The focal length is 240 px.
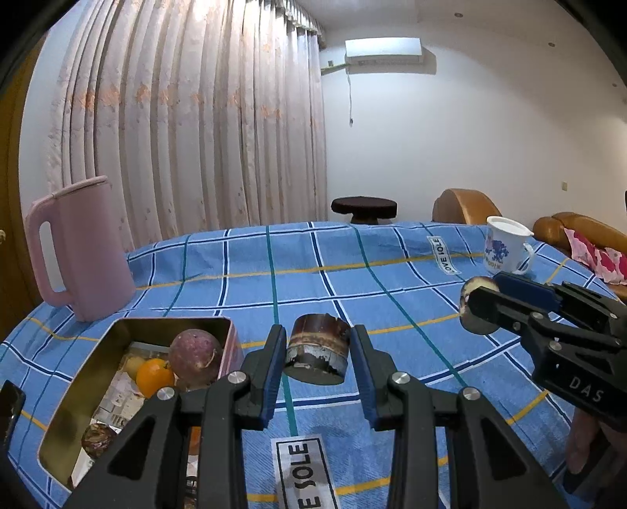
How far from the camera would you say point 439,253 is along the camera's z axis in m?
0.414

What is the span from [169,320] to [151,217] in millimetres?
919

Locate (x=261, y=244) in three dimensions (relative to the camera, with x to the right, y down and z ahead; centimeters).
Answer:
(-9.4, -4.3, 40.6)

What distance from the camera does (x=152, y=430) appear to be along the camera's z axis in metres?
0.050

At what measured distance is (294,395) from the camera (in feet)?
0.600

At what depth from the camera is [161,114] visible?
782mm

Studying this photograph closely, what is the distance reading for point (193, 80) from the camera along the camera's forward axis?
84.2 cm

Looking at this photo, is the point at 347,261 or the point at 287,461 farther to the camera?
the point at 347,261

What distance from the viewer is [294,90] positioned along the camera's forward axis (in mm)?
1707

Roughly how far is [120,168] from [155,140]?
0.232 metres

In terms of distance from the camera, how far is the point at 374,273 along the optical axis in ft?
1.254

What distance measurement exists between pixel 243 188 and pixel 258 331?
51.41 inches

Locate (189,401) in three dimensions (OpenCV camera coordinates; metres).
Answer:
(-0.044, 0.046, 0.067)

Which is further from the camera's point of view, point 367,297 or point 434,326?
point 367,297

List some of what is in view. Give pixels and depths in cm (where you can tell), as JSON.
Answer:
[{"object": "metal tin", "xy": [78, 396]}, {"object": "pink jug", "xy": [78, 255]}, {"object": "purple fruit", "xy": [196, 358], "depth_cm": 16.7}, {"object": "dark stool", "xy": [363, 208], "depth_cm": 202.3}]

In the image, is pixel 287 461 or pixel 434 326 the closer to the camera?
pixel 287 461

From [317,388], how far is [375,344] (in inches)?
3.20

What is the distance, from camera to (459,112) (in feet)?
5.700
